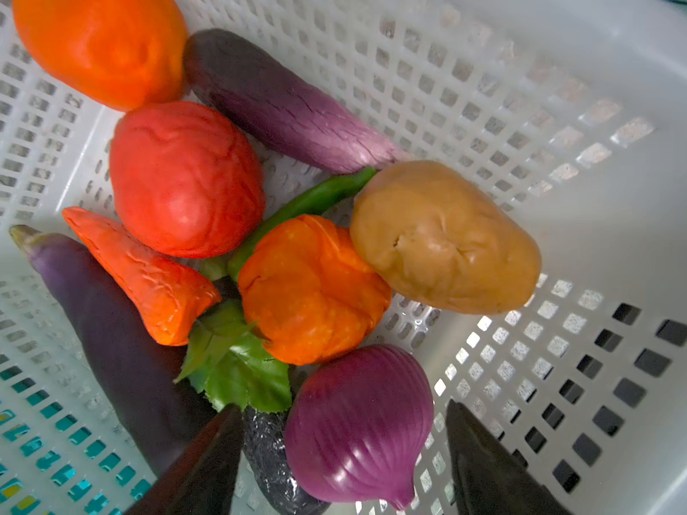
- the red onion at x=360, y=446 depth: 11.5 centimeters
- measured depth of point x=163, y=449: 13.5 centimeters
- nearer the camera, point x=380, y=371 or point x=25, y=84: Point x=380, y=371
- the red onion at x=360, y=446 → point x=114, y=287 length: 16.1 centimeters
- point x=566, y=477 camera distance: 10.0 centimeters
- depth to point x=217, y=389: 14.4 centimeters
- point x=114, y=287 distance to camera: 17.0 centimeters
